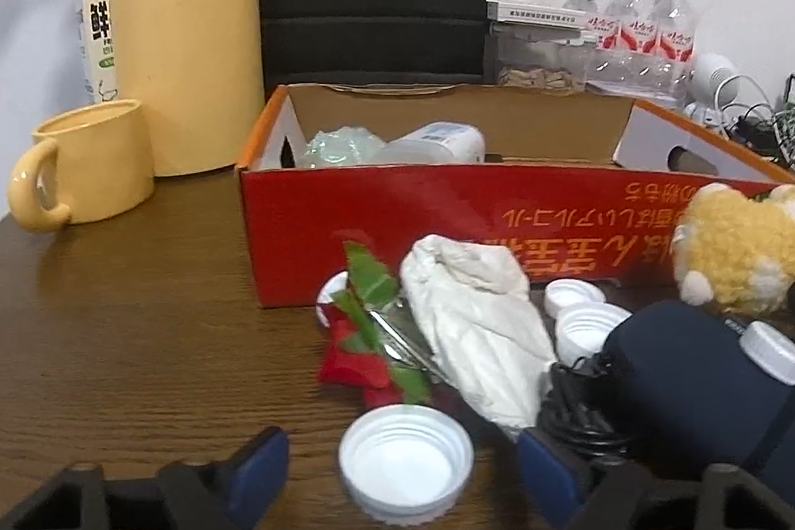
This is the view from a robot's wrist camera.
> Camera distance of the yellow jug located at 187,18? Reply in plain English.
The yellow jug located at 187,18 has a depth from the camera of 35.0 cm.
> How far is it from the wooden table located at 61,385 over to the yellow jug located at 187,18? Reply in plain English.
The wooden table located at 61,385 and the yellow jug located at 187,18 are 31.2 cm apart.
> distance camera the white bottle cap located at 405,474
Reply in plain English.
The white bottle cap located at 405,474 lies at roughly 15.0 cm from the camera.
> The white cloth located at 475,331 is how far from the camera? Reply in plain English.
Along the camera's viewing axis, the white cloth located at 475,331 is 17.1 cm out.
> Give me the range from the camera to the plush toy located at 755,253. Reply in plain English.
Measured from the camera, the plush toy located at 755,253 is 17.8 cm away.
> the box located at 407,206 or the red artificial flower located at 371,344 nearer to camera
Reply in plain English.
Measured from the camera, the closer of the box located at 407,206 and the red artificial flower located at 371,344 is the red artificial flower.
